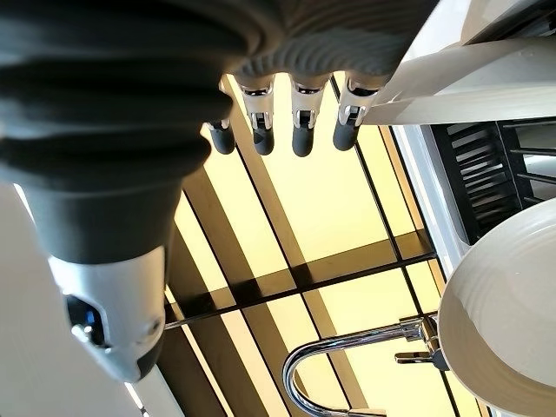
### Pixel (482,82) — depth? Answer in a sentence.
That's 12.6 cm.

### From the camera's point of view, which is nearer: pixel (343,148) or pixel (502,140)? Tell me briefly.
Pixel (343,148).

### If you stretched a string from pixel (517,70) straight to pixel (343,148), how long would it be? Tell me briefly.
Best guess: 8.0 cm.

